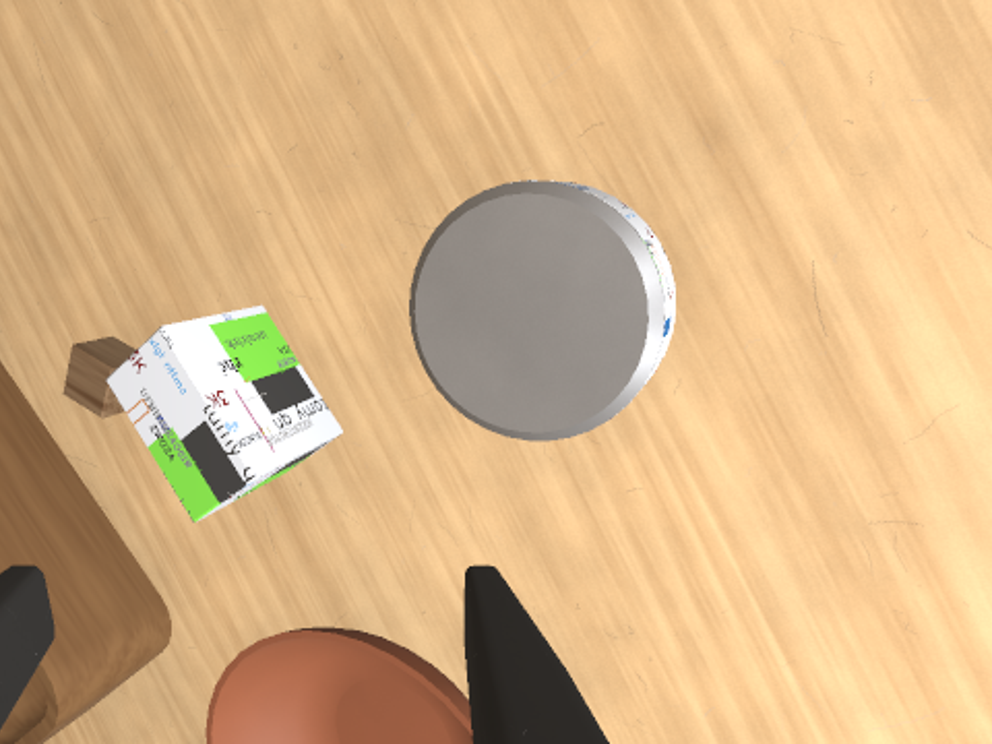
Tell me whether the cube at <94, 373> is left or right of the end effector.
left
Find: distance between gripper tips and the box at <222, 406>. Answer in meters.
about 0.166 m
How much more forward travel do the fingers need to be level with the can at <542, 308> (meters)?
about 0.137 m
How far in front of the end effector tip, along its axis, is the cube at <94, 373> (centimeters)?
about 22.6 cm
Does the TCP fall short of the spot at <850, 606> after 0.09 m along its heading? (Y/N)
Y
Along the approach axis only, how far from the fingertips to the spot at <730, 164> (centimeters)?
about 15.4 cm
